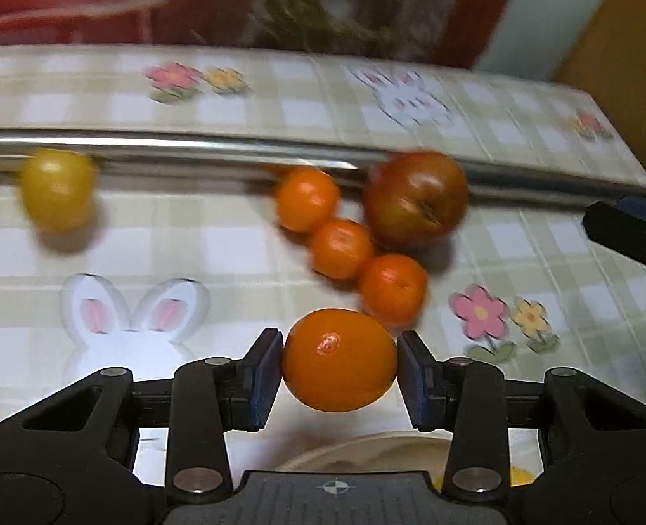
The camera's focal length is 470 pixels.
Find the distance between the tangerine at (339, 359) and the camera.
14cm
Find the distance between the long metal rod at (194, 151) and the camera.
26cm
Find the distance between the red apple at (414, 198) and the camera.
25cm
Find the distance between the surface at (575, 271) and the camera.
33cm
